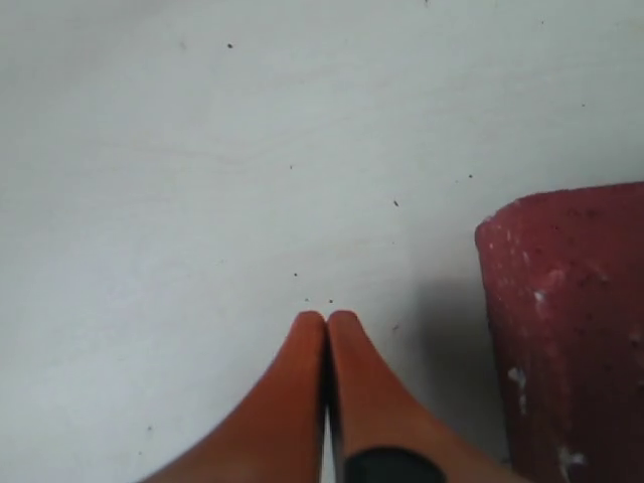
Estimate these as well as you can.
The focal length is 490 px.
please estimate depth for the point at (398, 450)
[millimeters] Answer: 64
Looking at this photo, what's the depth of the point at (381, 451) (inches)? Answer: 2.5
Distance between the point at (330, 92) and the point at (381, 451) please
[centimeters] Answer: 14.1
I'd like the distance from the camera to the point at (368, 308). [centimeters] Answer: 16.7
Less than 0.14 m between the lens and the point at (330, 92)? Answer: No.
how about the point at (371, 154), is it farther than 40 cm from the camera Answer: No.
